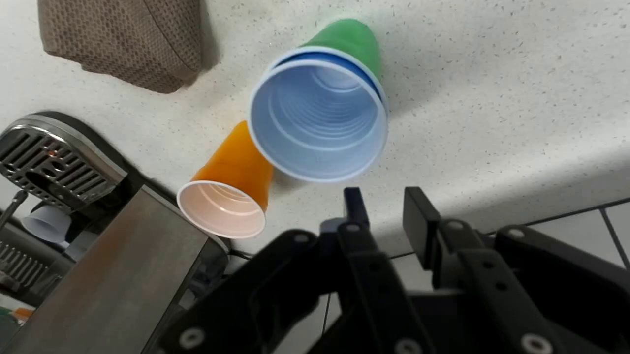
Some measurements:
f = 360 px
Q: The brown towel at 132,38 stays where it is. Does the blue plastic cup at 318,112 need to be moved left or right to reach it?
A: Left.
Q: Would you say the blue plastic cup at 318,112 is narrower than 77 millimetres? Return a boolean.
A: False
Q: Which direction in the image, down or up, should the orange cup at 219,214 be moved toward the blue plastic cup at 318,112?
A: Up.
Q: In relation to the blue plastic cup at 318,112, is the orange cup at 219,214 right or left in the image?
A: Left.
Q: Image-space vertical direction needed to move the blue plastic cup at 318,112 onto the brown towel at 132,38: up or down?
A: Up.
